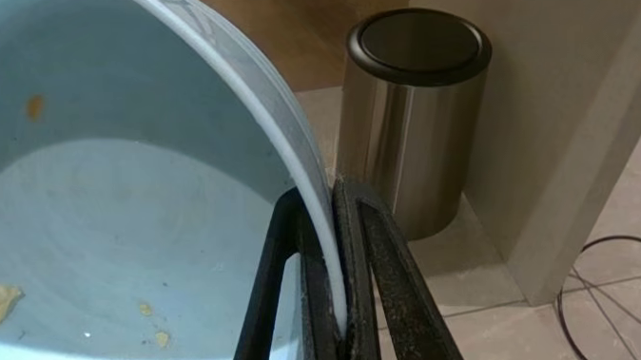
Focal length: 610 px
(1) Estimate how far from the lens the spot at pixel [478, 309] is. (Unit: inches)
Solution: 36.1 in
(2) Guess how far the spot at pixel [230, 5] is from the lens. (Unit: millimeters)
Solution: 1652 mm
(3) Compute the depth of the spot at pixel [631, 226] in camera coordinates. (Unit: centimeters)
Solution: 103.9 cm
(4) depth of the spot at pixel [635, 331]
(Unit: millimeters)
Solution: 898 mm
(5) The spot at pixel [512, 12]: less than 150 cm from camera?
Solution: Yes
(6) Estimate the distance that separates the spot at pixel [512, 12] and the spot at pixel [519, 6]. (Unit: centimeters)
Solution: 2.3 cm
